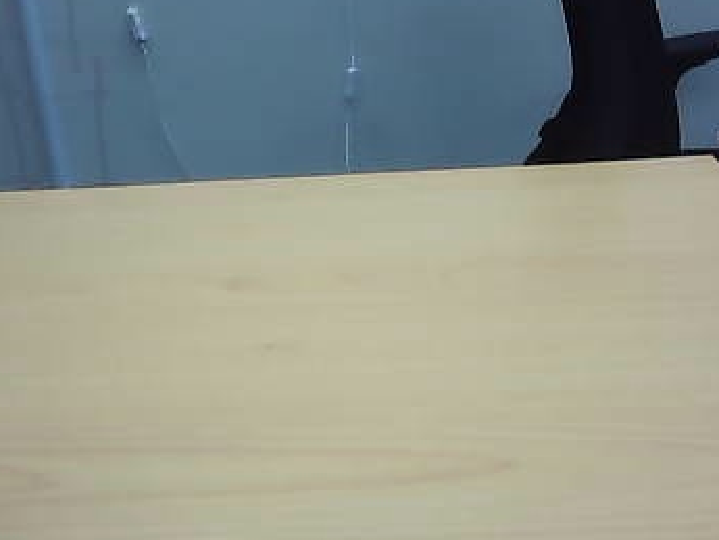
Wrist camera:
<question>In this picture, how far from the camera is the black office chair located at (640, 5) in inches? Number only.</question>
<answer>46.4</answer>
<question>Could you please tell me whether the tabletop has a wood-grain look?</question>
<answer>Yes, it does.</answer>
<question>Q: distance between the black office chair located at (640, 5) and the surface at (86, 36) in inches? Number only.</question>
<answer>43.2</answer>
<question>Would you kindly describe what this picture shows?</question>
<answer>The picture shows an empty, light wood-grain tabletop with part of a black chair behind it at the top right and thin white cords hanging in front of a bluish-grey background.</answer>
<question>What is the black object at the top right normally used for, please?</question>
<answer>Sitting on.</answer>
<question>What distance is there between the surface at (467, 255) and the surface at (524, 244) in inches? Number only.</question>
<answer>1.5</answer>
